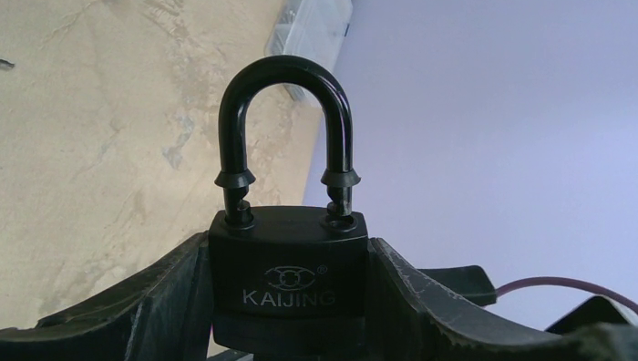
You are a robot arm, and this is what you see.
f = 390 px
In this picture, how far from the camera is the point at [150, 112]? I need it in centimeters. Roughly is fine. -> 36 centimeters
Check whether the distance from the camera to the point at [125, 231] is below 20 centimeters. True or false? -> False
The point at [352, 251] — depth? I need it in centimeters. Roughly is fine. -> 12 centimeters
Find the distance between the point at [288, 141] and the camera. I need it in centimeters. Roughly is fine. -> 64 centimeters
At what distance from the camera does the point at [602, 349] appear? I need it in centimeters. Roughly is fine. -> 3 centimeters
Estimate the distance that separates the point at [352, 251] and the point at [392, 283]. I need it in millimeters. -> 30 millimeters
